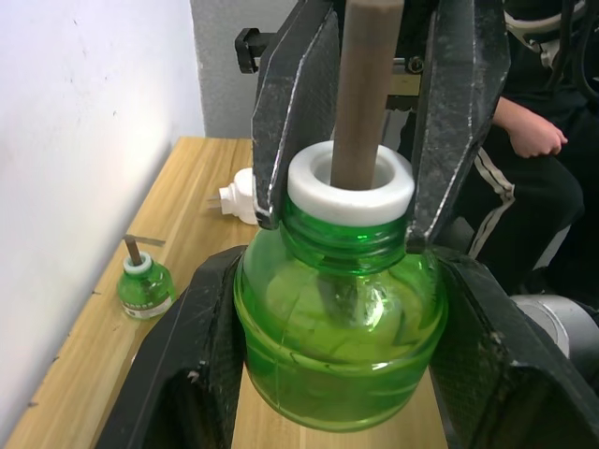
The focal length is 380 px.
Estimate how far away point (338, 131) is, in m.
0.060
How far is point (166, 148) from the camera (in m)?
0.580
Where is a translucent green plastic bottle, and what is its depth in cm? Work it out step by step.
Position in the image: (342, 312)
Edge pixels: (236, 304), (440, 335)
Span in the image = sqrt((440 - 236)^2 + (335 - 304)^2) = 206 px
Physical span: about 3.9 cm
Distance = focal length * physical span / span in the image = 380 * 3.9 / 206 = 7.2 cm
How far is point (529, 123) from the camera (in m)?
0.842
